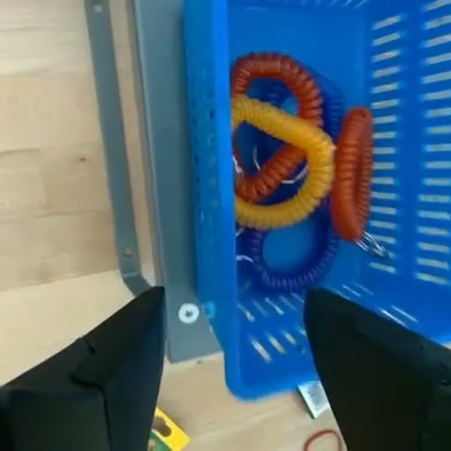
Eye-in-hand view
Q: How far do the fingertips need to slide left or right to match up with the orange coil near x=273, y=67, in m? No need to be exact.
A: It's 0.02 meters to the right.
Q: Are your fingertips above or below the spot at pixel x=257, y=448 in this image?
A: The fingertips appear above the spot at pixel x=257, y=448 in the image.
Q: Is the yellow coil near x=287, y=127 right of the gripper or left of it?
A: Should be right.
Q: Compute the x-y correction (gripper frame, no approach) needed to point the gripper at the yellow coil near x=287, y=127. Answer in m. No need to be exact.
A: It's 0.02 meters to the right and 0.04 meters up in the gripper's frame.
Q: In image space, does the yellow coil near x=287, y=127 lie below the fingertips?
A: No.
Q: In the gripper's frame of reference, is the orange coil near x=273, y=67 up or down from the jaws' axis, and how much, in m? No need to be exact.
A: The up/down move of the end effector in its own frame that lines it up with the orange coil near x=273, y=67 is 0.06 meters up.
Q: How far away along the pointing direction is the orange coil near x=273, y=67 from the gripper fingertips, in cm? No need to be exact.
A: Close to 9 centimeters.
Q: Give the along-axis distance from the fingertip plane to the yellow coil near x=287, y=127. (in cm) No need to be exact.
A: Still 7 centimeters.
